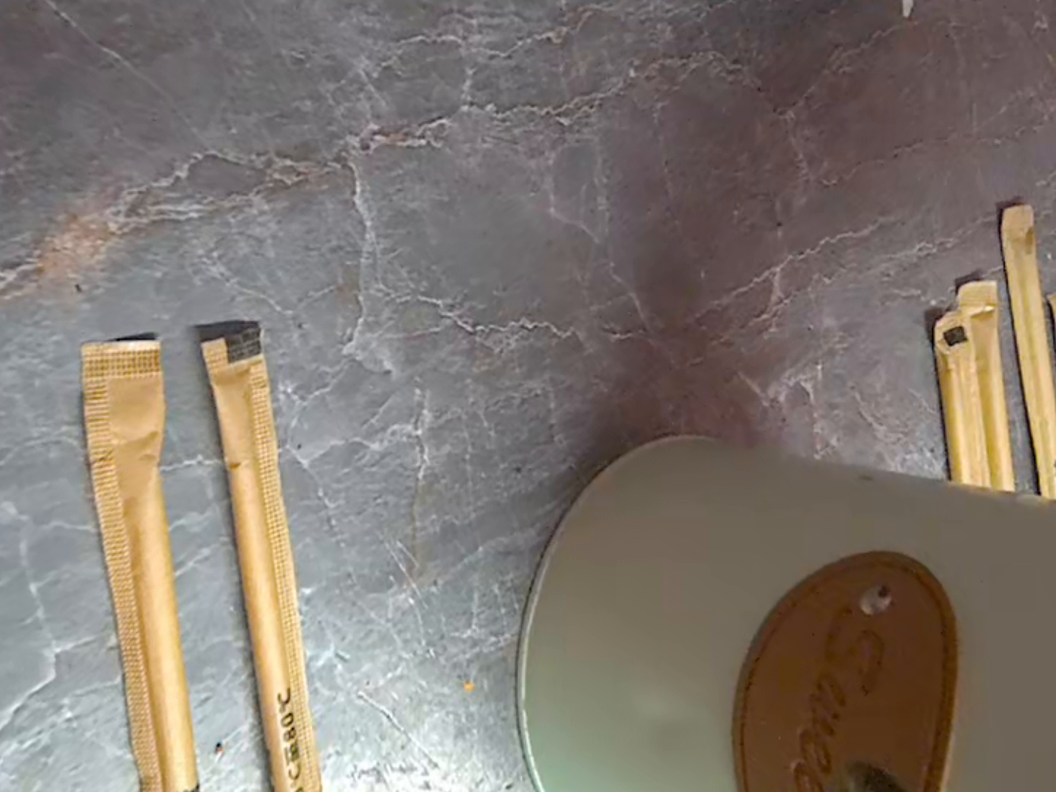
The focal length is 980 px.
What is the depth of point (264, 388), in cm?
20.6
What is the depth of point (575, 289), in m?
0.250
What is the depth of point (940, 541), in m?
0.179
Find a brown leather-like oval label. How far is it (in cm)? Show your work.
Position in the image: (852, 652)
Edge pixels: (733, 728), (948, 752)
Span in the image = √((948 − 733)² + (752 − 728)²) = 216 px
Actual span ≈ 3.9 cm
Distance = focal length × actual span / span in the image = 980 × 3.9 / 216 = 17.7 cm
